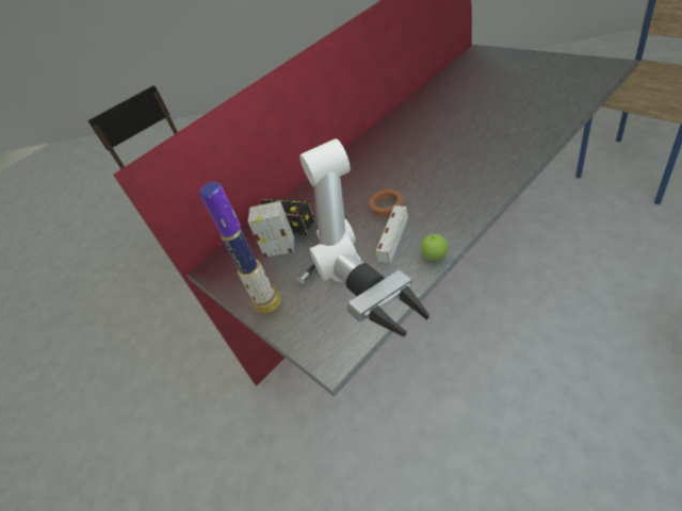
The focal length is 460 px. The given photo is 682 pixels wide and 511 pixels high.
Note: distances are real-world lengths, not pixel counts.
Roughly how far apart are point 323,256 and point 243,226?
2.425 ft

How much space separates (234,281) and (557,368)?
1277mm

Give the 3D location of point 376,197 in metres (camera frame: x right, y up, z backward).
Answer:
(0.115, 0.192, -1.526)

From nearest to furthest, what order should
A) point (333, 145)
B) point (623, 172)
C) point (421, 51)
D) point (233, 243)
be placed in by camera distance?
point (333, 145), point (233, 243), point (421, 51), point (623, 172)

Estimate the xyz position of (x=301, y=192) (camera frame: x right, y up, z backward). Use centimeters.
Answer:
(-14.9, 23.3, -167.4)

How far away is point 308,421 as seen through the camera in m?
1.862

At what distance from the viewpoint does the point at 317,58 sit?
1.565m

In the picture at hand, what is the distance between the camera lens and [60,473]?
1.909 m

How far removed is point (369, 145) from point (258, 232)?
0.649 metres

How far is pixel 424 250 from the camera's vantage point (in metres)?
1.280

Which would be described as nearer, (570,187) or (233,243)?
(233,243)

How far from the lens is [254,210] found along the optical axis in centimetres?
139.2

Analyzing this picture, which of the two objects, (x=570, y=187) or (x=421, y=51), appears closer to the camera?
(x=421, y=51)

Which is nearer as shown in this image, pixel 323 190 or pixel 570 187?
pixel 323 190

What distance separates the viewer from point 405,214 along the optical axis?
1.426m

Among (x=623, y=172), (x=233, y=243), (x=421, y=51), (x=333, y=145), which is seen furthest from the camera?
(x=623, y=172)

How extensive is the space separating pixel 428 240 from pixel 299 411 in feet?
3.336

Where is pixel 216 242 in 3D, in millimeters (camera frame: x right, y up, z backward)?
(-429, 46, -1551)

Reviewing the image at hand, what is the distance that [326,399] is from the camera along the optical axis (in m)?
1.912

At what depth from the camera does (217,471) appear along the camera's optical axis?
1787 mm

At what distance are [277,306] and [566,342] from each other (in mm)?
1239

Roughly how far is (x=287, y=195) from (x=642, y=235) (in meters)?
1.642

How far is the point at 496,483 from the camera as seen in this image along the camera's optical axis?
1.581 metres
